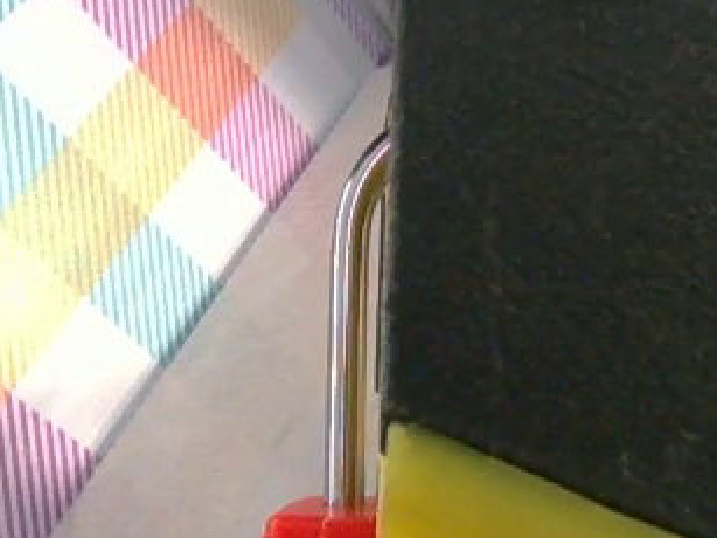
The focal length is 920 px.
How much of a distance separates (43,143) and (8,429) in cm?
21.1

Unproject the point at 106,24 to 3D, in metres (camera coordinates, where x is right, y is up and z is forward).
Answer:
(-0.198, 0.194, 0.762)

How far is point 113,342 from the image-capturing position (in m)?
0.74

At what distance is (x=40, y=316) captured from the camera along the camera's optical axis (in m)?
0.71

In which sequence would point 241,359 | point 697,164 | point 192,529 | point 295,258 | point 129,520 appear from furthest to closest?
point 295,258, point 241,359, point 129,520, point 192,529, point 697,164

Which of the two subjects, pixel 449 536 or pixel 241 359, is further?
pixel 241 359

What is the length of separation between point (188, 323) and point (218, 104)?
0.640 feet

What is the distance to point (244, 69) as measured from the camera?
84.9 centimetres

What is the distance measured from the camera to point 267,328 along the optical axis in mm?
698

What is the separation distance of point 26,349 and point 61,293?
4.9 centimetres

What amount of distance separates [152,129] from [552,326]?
762 mm

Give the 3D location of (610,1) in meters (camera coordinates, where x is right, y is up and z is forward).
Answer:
(0.014, 0.015, 0.050)

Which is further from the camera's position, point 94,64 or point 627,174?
point 94,64

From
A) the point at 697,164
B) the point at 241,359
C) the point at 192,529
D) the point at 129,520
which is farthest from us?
the point at 241,359

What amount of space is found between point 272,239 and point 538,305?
751 mm

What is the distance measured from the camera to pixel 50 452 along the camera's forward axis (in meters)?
0.70

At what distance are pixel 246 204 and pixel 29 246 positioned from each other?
19.8 cm

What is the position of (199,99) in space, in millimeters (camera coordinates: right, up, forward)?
(-134, 145, 816)

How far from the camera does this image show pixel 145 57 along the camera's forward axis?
784 mm

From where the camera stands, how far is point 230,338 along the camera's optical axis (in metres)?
0.72

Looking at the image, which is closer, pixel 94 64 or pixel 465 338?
pixel 465 338

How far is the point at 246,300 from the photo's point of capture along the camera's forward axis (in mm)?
748

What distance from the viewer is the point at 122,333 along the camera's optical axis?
29.56 inches
